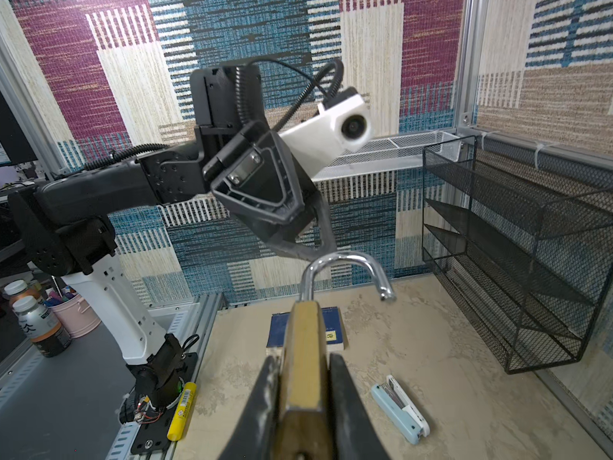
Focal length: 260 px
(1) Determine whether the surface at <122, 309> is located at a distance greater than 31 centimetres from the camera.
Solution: Yes.
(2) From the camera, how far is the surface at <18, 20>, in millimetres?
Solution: 522 millimetres.
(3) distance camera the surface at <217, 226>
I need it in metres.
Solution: 0.756 metres.
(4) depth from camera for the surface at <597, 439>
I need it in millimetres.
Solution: 422 millimetres.
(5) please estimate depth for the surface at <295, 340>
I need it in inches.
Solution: 3.2 inches.
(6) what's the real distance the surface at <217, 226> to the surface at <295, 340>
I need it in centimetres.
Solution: 72.4 centimetres.
